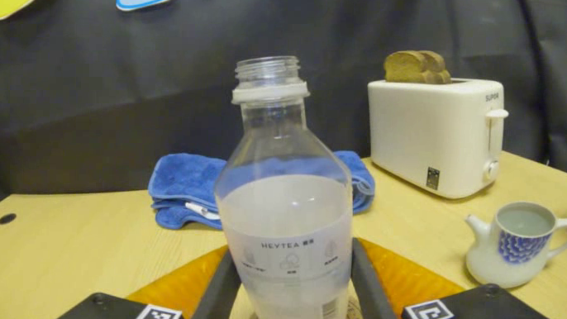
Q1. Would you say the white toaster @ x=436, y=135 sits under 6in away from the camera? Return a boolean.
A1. false

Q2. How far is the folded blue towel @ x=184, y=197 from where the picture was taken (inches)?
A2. around 13.6in

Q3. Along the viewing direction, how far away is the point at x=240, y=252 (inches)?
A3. around 4.3in

